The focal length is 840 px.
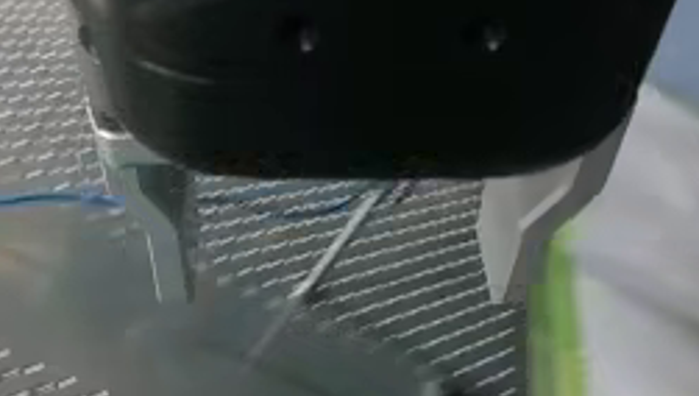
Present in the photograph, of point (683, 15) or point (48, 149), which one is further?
point (683, 15)

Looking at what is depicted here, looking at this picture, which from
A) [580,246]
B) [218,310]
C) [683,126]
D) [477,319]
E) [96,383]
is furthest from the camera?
[683,126]

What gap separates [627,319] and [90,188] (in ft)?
1.604

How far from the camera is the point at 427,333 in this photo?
641 millimetres

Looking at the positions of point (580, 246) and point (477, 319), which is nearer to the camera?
point (477, 319)

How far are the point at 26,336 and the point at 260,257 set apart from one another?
0.608 ft

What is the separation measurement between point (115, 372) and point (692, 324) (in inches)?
22.68

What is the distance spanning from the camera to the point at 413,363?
0.612 metres

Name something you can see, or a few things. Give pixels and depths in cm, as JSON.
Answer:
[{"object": "thin post", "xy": [321, 263], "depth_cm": 59.1}]

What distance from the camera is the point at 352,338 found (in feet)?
1.968

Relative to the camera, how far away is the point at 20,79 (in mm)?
613

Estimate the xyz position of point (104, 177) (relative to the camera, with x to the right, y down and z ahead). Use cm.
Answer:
(-17.3, -1.5, 58.8)

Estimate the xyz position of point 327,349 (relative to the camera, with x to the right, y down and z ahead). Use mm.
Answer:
(-15, 105, 581)

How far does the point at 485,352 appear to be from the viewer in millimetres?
658

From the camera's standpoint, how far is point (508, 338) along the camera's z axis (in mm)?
681

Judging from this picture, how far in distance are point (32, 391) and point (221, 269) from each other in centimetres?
16.7

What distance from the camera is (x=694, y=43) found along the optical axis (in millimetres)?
1299

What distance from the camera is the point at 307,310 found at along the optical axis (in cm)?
59.7
